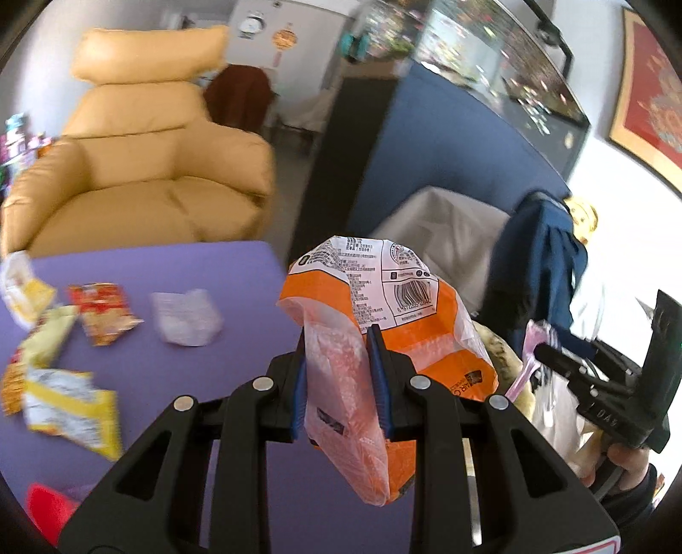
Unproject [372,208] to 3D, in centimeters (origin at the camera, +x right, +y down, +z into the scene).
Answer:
(8.2, -15.2, 60.9)

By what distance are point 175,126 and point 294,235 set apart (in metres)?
0.67

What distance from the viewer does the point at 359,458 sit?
0.300 feet

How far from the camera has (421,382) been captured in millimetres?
76

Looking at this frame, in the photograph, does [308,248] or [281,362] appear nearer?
[281,362]

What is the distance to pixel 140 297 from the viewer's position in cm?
24.8

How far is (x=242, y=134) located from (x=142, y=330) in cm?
54.6

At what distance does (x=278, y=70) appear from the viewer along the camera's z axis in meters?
3.12

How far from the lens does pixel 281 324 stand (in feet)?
1.01

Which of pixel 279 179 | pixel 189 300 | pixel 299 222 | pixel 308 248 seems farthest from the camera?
pixel 279 179

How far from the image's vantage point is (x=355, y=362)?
0.11m

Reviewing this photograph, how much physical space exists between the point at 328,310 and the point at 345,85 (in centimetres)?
83.3

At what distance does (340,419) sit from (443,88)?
24.51 inches

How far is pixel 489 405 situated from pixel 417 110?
57.3 centimetres

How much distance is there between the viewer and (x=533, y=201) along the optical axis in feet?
1.12

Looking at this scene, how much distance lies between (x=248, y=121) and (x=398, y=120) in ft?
5.40

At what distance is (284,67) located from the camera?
3.11 m

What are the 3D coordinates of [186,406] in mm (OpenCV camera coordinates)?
(-46, 41, 62)

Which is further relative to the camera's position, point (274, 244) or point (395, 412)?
point (274, 244)

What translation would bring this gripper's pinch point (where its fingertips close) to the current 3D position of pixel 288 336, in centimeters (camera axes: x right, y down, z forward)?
(-5.8, 4.0, 16.6)

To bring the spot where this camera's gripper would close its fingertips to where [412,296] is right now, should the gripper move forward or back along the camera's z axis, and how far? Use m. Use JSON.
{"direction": "forward", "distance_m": 0.040}

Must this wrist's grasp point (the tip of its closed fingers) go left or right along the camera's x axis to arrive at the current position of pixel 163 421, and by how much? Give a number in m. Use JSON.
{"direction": "left", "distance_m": 0.050}

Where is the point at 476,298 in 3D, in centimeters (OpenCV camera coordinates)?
(26.1, 4.9, 44.4)

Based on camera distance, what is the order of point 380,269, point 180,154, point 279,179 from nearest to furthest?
point 380,269 → point 180,154 → point 279,179

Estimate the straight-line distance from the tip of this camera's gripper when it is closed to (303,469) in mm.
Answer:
151

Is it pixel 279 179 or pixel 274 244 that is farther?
pixel 279 179

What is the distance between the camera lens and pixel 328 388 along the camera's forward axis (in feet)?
0.32
